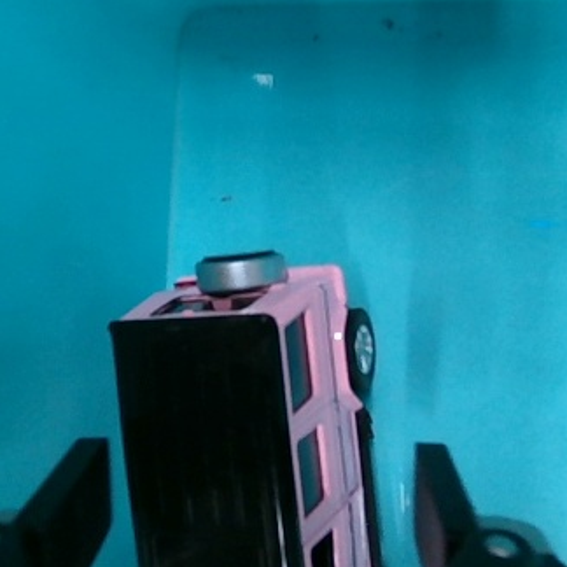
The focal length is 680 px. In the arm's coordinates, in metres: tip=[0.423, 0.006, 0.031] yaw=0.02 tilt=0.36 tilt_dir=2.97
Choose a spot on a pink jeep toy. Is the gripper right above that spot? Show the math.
Pink jeep toy: at (245, 364)
Where the gripper would land: (265, 469)
Error right in the image ≈ 0.006 m (measured in the arm's xy plane; from this camera angle, the point appears left of the landing spot)
Error up in the image ≈ 0.032 m
Image right, in the arm's axes = (cos(yaw), sin(yaw)) = (cos(0.02), sin(0.02)) = (1.000, 0.020)
Image up, in the arm's axes = (-sin(yaw), cos(yaw)) = (-0.020, 1.000)
Move = error right · image right + error up · image up = 0.006 · (1.000, 0.020) + 0.032 · (-0.020, 1.000) = (0.005, 0.032) m
Target = tip + move = (0.423, 0.006) + (0.005, 0.032) = (0.428, 0.038) m
Distance to move = √(0.005² + 0.032²) = 0.032 m
Lined up (within 0.02 m)? 0.032 ≥ 0.02, so no
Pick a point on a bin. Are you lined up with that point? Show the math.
Bin: at (510, 62)
Where the gripper would land: (265, 469)
Error right in the image ≈ 0.055 m
Error up in the image ≈ 0.100 m
Image right, in the arm's axes = (cos(yaw), sin(yaw)) = (cos(0.02), sin(0.02)) = (1.000, 0.020)
Image up, in the arm's axes = (-sin(yaw), cos(yaw)) = (-0.020, 1.000)
Move = error right · image right + error up · image up = 0.055 · (1.000, 0.020) + 0.100 · (-0.020, 1.000) = (0.053, 0.101) m
Target = tip + move = (0.423, 0.006) + (0.053, 0.101) = (0.476, 0.107) m
Distance to move = √(0.053² + 0.101²) = 0.114 m
Lined up (within 0.02 m)? 0.114 ≥ 0.02, so no
